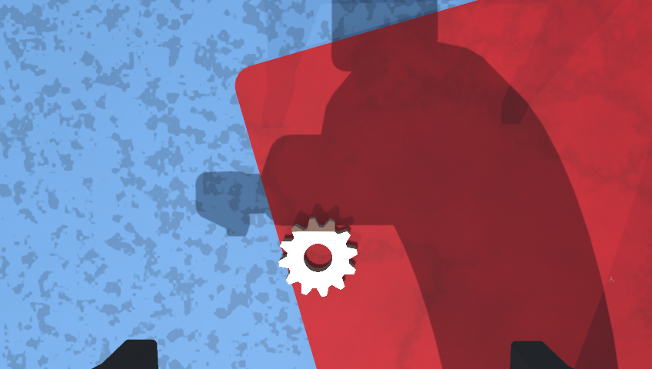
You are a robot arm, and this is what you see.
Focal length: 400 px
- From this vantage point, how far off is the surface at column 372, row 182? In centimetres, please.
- around 20.8 centimetres
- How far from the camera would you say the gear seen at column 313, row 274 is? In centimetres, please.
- around 20.3 centimetres
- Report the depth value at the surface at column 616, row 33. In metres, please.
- around 0.204 metres
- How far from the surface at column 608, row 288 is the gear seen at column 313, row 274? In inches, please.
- around 6.1 inches
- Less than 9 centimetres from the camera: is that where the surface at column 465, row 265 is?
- no
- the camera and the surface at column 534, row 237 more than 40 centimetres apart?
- no
